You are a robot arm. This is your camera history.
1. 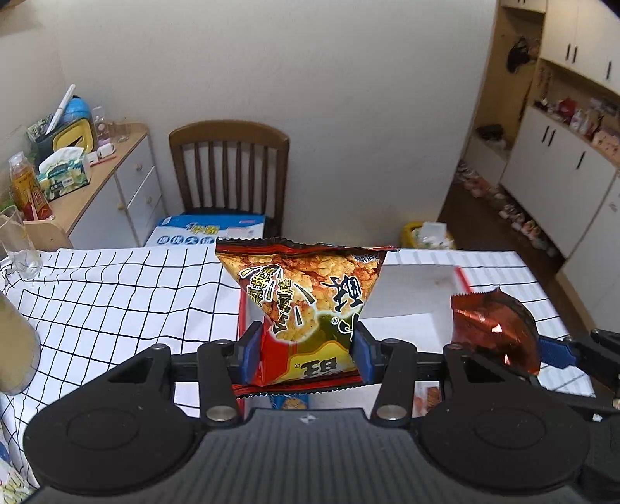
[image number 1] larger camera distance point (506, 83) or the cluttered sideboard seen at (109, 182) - point (506, 83)
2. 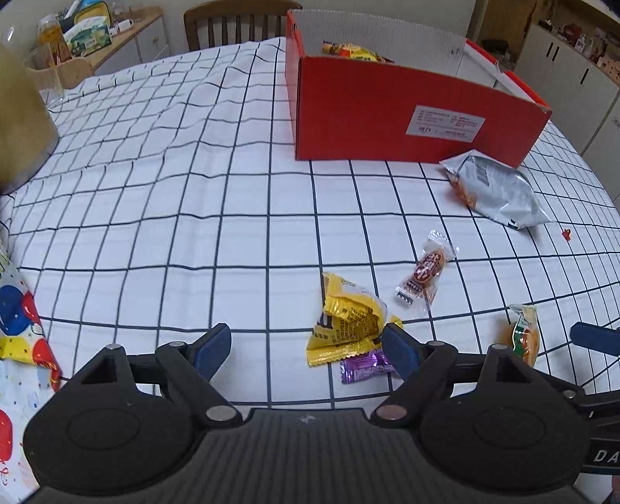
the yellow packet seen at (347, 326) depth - 154 millimeters
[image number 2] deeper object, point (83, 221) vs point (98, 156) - point (98, 156)
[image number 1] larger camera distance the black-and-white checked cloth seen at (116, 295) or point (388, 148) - point (388, 148)
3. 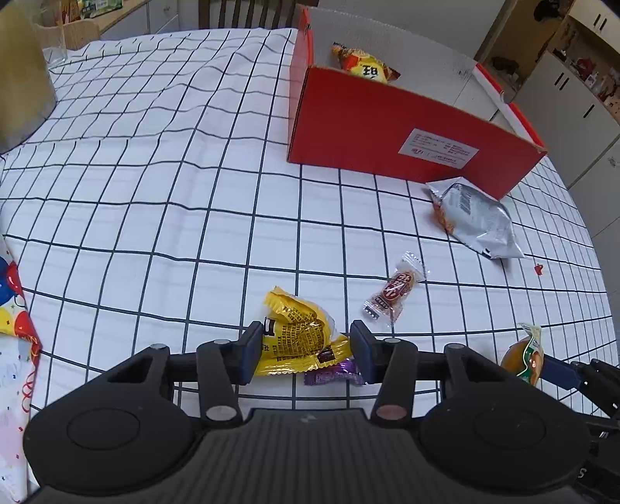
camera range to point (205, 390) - 69 millimeters
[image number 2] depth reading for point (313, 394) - 163 millimeters
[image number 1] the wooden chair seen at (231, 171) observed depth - 1040 millimeters
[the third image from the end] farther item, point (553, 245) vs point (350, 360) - point (553, 245)
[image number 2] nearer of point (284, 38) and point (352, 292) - point (352, 292)
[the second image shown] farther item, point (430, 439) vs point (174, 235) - point (174, 235)
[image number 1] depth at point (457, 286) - 344 millimeters
